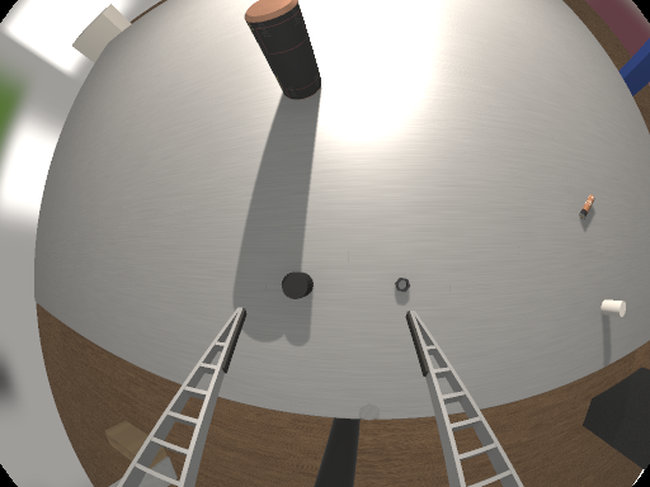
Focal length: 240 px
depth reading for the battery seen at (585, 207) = 0.184 meters
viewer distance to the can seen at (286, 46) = 0.180 meters
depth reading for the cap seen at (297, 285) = 0.220 meters
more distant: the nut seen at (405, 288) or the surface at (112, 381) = the surface at (112, 381)
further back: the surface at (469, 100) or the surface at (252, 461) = the surface at (252, 461)
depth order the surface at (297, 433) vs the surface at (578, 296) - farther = the surface at (297, 433)
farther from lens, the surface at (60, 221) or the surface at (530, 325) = the surface at (60, 221)
